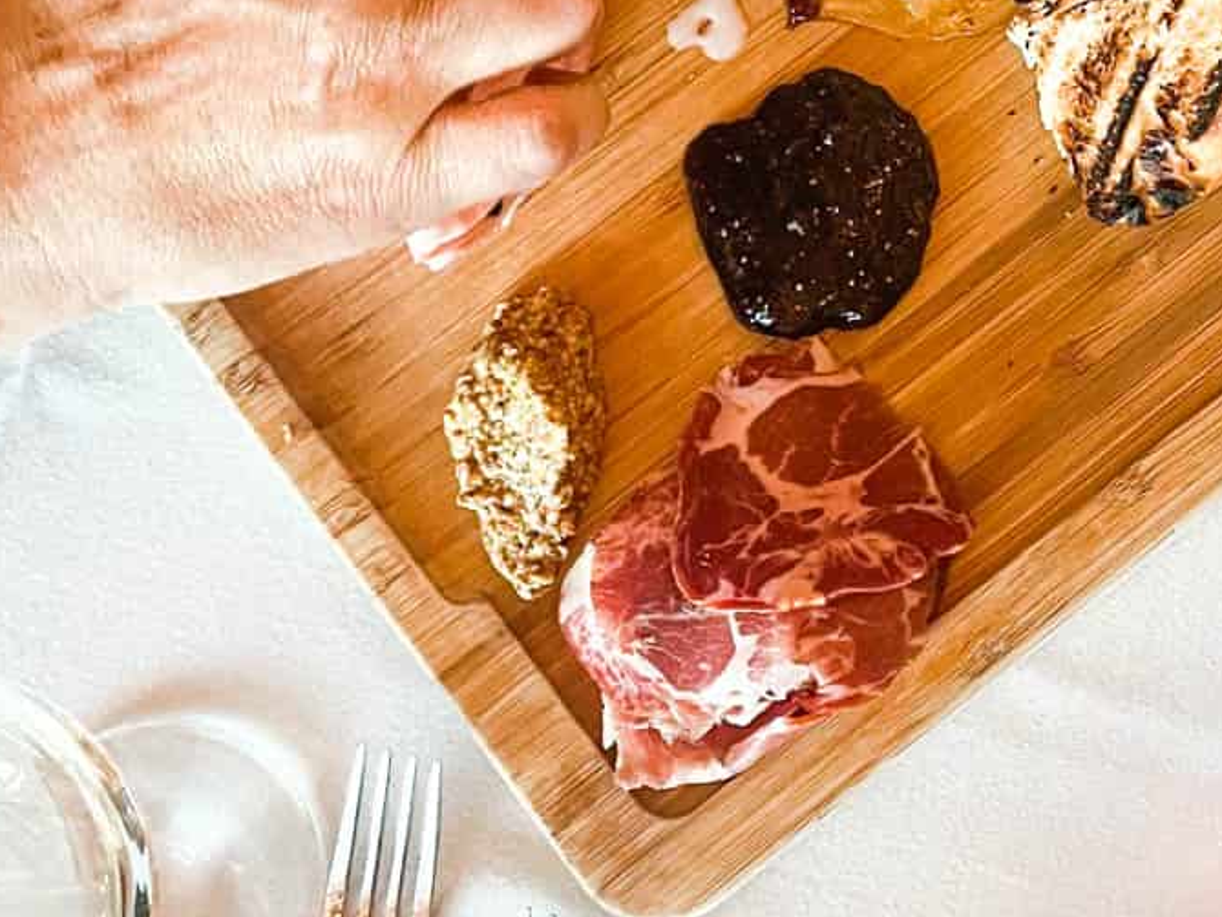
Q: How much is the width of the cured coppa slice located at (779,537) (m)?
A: In reality, the cured coppa slice located at (779,537) is 0.065 m wide.
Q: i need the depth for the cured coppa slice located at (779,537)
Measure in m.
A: Seen from the camera, the cured coppa slice located at (779,537) lies at a depth of 0.689 m.
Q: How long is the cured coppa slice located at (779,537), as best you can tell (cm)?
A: Lengthwise, the cured coppa slice located at (779,537) comes in at around 9.6 cm.
